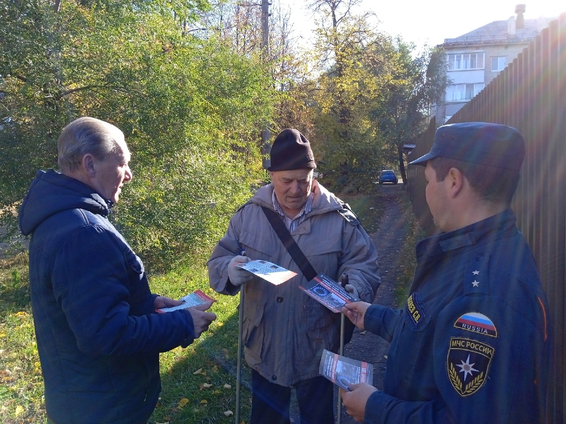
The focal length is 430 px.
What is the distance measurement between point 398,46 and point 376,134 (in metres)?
11.7

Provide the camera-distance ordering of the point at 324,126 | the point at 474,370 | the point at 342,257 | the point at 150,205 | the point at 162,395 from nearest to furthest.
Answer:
the point at 474,370, the point at 342,257, the point at 162,395, the point at 150,205, the point at 324,126

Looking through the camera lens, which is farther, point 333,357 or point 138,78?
point 138,78

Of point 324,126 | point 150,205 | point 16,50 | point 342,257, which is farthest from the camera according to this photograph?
point 324,126

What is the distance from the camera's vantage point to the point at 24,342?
17.0 feet

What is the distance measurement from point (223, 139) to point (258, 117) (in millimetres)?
1802

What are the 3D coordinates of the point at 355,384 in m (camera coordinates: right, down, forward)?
(0.31, 0.74, 1.86)

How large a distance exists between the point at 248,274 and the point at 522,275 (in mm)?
1550

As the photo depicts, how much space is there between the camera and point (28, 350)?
4.96 meters

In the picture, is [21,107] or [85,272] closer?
[85,272]

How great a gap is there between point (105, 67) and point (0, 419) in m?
5.21

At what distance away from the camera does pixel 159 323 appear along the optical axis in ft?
6.79

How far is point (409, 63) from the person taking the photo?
108 ft

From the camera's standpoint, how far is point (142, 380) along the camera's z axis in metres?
2.20

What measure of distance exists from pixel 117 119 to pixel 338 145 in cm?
1858

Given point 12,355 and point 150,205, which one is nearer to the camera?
point 12,355

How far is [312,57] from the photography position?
931 inches

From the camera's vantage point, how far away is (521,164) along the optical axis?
1607mm

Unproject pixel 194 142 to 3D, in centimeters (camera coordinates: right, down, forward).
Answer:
(-172, -134, 841)

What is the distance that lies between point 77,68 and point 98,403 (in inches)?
240

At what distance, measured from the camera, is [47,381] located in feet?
6.73

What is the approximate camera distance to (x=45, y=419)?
12.2 feet

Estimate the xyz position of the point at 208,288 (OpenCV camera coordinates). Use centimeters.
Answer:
(-134, 138, 781)
